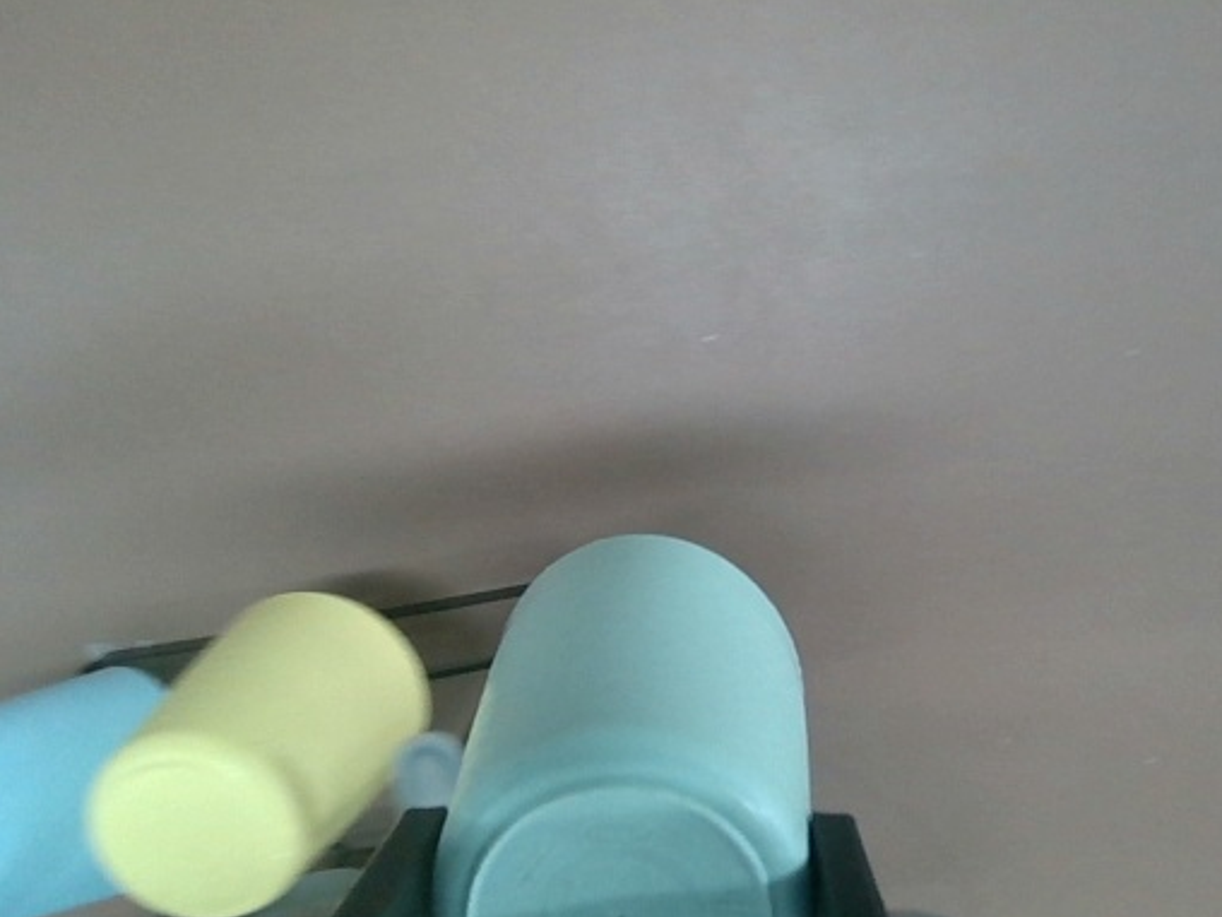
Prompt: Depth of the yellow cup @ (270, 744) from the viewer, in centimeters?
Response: 25.5 centimeters

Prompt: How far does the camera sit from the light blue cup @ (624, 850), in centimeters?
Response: 13.0 centimeters

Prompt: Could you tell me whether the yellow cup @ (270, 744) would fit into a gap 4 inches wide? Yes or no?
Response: yes

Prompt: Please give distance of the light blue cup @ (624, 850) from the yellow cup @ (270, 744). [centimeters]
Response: 16.5 centimeters

